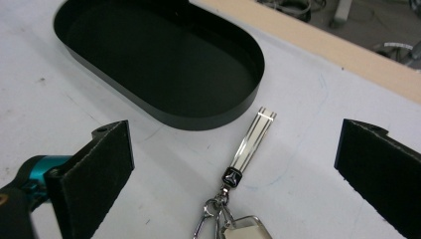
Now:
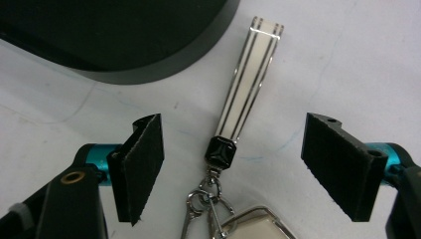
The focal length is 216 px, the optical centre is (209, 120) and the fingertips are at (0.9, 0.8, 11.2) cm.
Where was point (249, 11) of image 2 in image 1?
[258, 105]
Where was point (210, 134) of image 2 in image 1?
[226, 166]
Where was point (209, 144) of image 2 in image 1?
[225, 172]
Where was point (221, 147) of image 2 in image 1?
[233, 173]
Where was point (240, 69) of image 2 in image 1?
[249, 132]
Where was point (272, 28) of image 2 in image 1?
[270, 114]
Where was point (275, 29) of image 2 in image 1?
[271, 114]
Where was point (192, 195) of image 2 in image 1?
[208, 202]
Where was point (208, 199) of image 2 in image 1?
[218, 205]
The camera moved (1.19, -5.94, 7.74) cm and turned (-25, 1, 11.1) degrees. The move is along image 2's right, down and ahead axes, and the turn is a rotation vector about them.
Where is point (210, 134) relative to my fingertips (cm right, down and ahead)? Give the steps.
Match in image 1: (226, 166)
Lens distortion: small
Corrected for the turn = (226, 166) rotated by (25, -1, -11.1) degrees = (222, 67)
Shift in y = 67 − 134 = -67 px
Pixels from centre = 67 − 120 = -53 px
Depth = (focal length × move down − pixels from centre × move ahead) / shift = (216 × (-5.94) − (-53) × 7.74) / (-67) = (-1283.04 − (-410.22)) / (-67) = -872.82 / (-67) = 13.0 cm
Right of the camera = (x − centre x) × depth / focal length = (210 − 209) × 13.0 / 216 = 0.1 cm
Down from the camera = (y − centre y) × depth / focal length = (134 − 120) × 13.0 / 216 = 0.8 cm
Offset = (right, down, depth) − fingertips = (0.1, 0.8, 13.0) − (0.9, 0.8, 11.2) = (-0.8, 0.0, 1.8) cm
If I closed now, would that point be between the fingertips? no
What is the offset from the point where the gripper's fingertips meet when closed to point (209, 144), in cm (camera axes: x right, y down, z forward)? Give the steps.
Match in image 1: (225, 172)
Lens distortion: small
Corrected for the turn = (225, 172) rotated by (25, -1, -11.1) degrees = (222, 73)
Shift in y = 73 − 144 = -71 px
Pixels from centre = 73 − 120 = -47 px
Depth = (focal length × move down − pixels from centre × move ahead) / shift = (216 × (-5.94) − (-47) × 7.74) / (-71) = (-1283.04 − (-363.78)) / (-71) = -919.26 / (-71) = 12.9 cm
Right of the camera = (x − centre x) × depth / focal length = (209 − 209) × 12.9 / 216 = 0.0 cm
Down from the camera = (y − centre y) × depth / focal length = (144 − 120) × 12.9 / 216 = 1.4 cm
Offset = (right, down, depth) − fingertips = (0.0, 1.4, 12.9) − (0.9, 0.8, 11.2) = (-0.9, 0.6, 1.7) cm
If I closed now, would that point be between the fingertips? maybe
